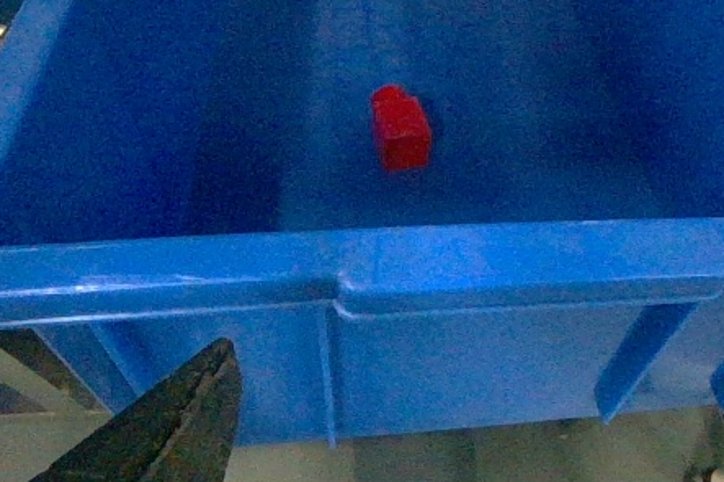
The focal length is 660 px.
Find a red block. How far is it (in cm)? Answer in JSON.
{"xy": [401, 124], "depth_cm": 42.9}
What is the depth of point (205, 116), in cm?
46.3
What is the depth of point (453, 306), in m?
0.190
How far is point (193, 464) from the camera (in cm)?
8.3
